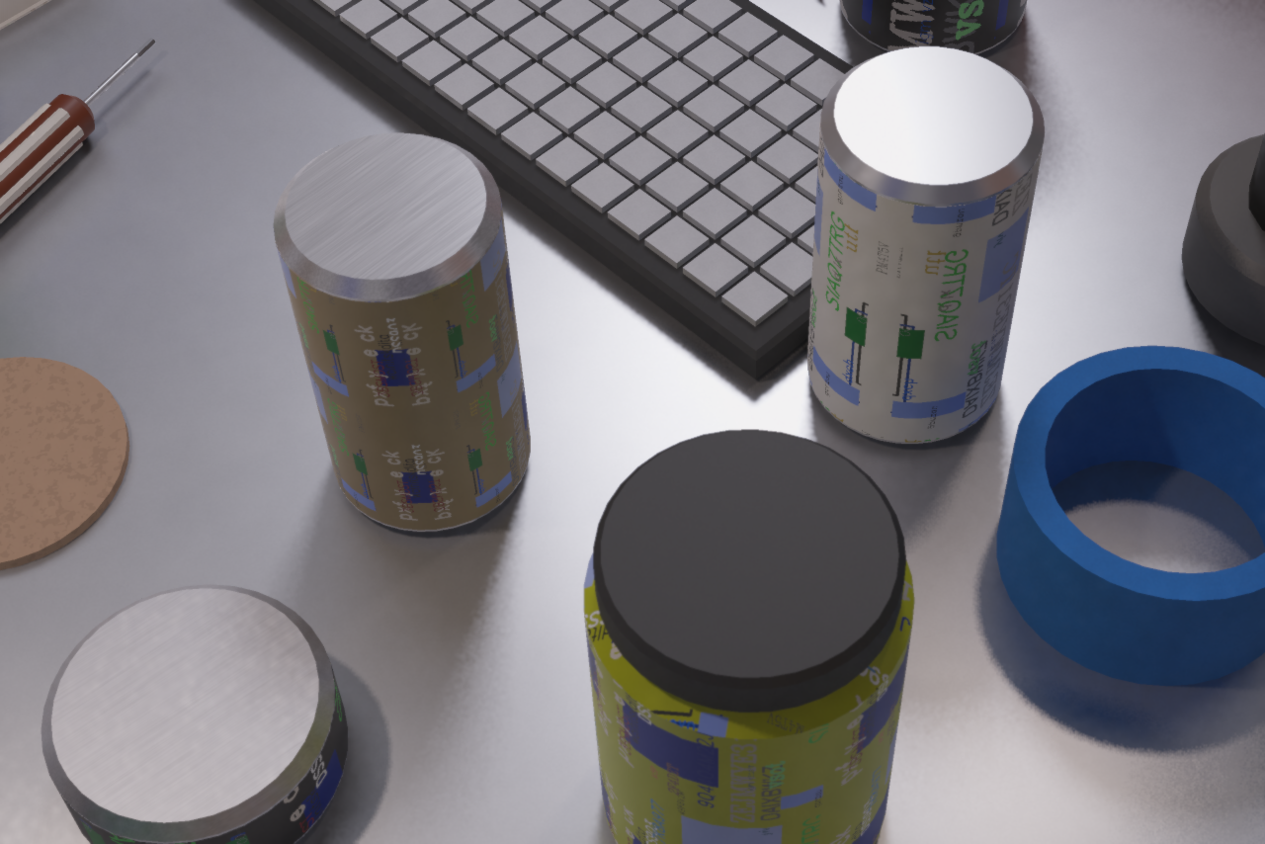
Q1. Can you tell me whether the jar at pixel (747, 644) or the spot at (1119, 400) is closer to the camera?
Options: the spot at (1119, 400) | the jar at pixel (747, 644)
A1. the jar at pixel (747, 644)

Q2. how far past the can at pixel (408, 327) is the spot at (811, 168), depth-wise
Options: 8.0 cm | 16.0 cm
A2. 16.0 cm

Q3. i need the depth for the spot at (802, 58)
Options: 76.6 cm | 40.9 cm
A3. 76.6 cm

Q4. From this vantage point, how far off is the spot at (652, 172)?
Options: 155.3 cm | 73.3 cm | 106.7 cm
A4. 73.3 cm

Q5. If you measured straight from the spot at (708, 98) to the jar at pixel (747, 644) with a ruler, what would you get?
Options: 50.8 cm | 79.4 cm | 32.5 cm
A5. 32.5 cm

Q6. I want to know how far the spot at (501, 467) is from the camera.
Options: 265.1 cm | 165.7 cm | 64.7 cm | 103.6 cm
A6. 64.7 cm

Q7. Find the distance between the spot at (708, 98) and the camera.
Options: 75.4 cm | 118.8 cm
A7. 75.4 cm

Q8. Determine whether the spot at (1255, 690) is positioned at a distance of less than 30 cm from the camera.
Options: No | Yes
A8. No

